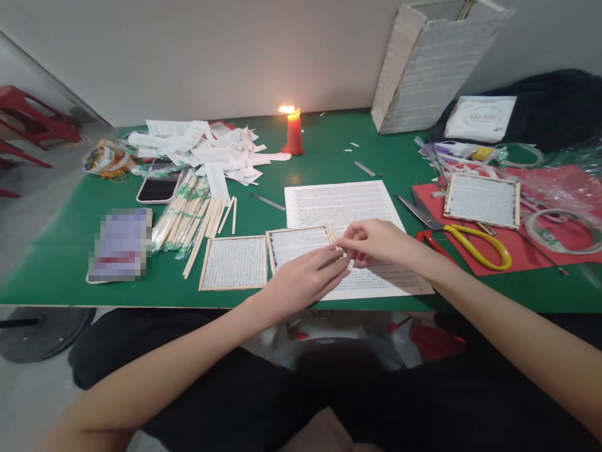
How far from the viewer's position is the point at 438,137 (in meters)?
0.418

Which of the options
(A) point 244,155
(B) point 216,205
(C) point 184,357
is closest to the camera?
(C) point 184,357

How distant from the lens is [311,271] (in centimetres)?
23.3

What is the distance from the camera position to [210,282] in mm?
292

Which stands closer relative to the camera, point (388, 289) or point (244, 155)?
point (388, 289)

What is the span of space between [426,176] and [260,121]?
1.396 feet

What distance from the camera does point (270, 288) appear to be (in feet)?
0.818

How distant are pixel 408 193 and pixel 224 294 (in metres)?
0.381

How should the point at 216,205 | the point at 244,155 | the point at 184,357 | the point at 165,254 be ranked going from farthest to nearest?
the point at 244,155, the point at 216,205, the point at 165,254, the point at 184,357

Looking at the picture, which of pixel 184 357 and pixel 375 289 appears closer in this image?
pixel 184 357

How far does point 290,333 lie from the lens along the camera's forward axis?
0.906 meters

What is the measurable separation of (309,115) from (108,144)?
481 mm

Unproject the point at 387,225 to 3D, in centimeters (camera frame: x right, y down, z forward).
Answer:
(10.9, -0.1, 25.5)

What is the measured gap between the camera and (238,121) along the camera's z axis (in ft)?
1.652

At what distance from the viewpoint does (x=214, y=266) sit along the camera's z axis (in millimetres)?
306

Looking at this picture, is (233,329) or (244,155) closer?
(233,329)

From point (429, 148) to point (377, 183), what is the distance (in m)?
0.157

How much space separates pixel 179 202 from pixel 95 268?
0.181 m

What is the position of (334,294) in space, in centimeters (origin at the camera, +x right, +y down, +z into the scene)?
(4.7, 12.7, 27.8)

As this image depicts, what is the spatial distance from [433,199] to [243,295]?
0.378 m

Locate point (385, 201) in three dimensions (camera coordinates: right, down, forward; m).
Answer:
(0.149, -0.057, 0.355)

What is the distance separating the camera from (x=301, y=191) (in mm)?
372

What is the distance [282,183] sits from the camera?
0.389 meters
